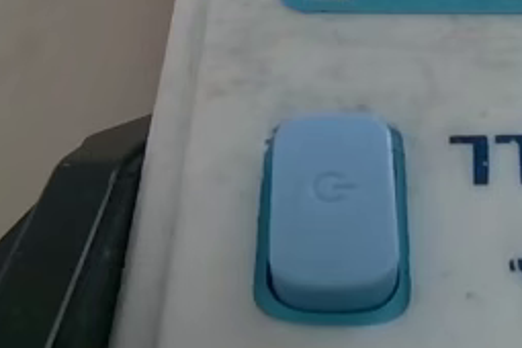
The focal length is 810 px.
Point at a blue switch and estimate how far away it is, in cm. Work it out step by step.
Location: (334, 218)
Edge pixels: (331, 115), (331, 324)
Span in the image = 324 - 115 = 209 px
Actual span ≈ 1.9 cm
Distance = focal length × actual span / span in the image = 810 × 1.9 / 209 = 7.4 cm
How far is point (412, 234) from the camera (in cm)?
7.0
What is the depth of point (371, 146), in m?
0.07
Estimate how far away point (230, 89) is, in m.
0.08
